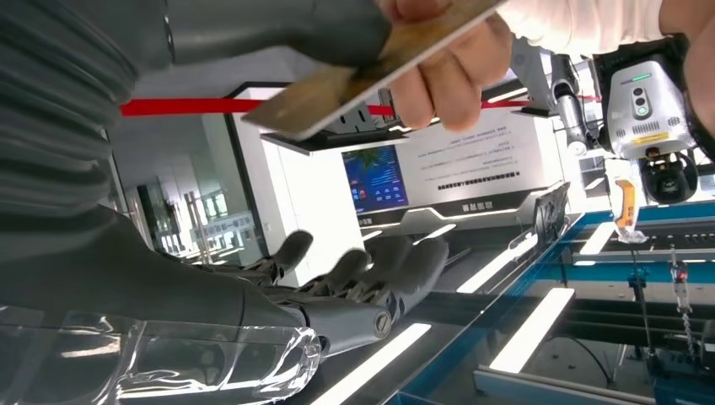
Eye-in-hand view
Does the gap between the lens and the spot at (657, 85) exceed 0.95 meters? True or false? True
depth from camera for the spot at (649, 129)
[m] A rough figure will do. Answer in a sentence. Its depth is about 1.5 meters.
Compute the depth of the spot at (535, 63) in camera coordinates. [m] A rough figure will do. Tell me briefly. 2.8 meters.
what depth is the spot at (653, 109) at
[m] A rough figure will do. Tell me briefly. Roughly 1.4 meters.
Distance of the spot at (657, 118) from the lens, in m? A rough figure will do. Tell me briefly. Roughly 1.4 meters from the viewpoint.
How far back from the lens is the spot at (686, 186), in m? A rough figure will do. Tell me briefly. Looks like 1.6 meters.
